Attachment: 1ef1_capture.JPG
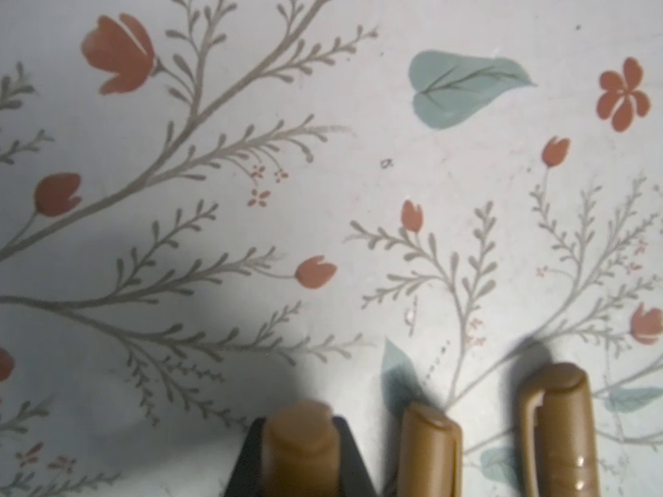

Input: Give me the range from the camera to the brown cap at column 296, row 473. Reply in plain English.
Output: It's 0.072 m away.
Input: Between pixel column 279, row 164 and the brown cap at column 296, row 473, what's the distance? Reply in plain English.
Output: Roughly 0.059 m.
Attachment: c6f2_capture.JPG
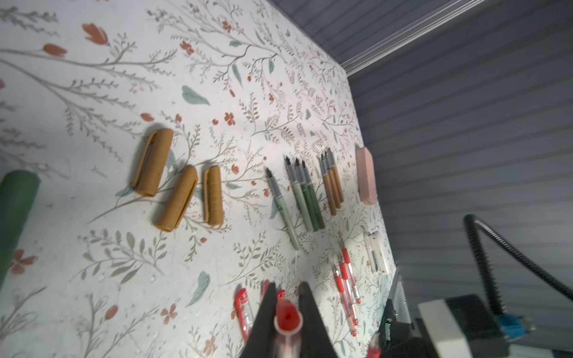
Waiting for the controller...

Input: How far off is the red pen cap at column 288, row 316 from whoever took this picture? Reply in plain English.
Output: It's 0.070 m away.
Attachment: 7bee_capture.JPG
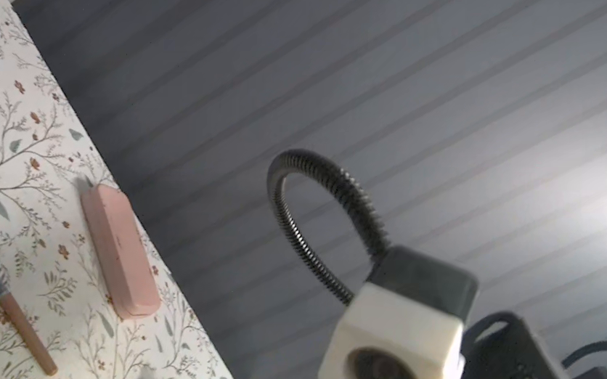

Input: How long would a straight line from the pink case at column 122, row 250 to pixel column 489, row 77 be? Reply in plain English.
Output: Around 0.546 m.
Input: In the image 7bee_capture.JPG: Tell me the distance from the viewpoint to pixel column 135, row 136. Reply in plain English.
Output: 0.743 m from the camera.
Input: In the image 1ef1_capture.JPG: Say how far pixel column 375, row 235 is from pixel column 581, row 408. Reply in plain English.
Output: I get 0.064 m.
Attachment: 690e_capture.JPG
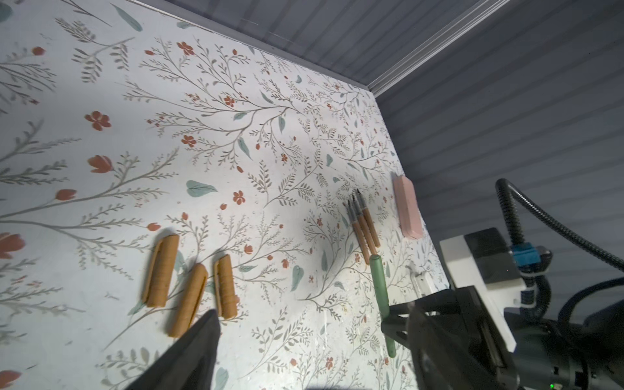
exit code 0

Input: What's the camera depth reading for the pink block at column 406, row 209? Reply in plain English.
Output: I'd say 0.569 m.
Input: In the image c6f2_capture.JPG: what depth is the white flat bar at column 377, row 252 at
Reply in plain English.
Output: The camera is 0.518 m from the white flat bar at column 377, row 252.
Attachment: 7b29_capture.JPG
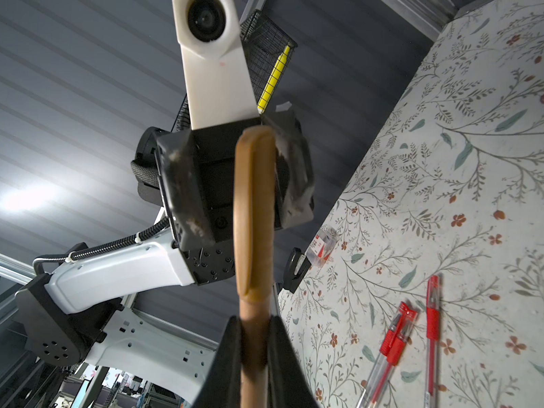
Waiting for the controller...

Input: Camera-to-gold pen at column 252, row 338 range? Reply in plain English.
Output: Depth: 0.083 m.
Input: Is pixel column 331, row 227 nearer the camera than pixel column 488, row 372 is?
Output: Nope.
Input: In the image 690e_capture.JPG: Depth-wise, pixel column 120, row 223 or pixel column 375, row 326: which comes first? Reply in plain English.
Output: Pixel column 120, row 223, I think.
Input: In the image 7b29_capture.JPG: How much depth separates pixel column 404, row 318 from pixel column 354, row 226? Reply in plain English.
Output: Pixel column 354, row 226 sits 0.175 m further back.
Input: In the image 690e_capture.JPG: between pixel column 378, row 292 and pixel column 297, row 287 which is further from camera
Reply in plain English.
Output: Pixel column 297, row 287 is further away.
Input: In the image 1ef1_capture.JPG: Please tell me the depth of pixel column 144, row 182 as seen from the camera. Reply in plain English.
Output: Pixel column 144, row 182 sits about 0.088 m away.
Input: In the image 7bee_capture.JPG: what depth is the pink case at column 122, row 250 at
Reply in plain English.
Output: Somewhere near 0.565 m.
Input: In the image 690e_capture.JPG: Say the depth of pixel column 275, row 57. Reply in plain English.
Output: The camera is 0.411 m from pixel column 275, row 57.
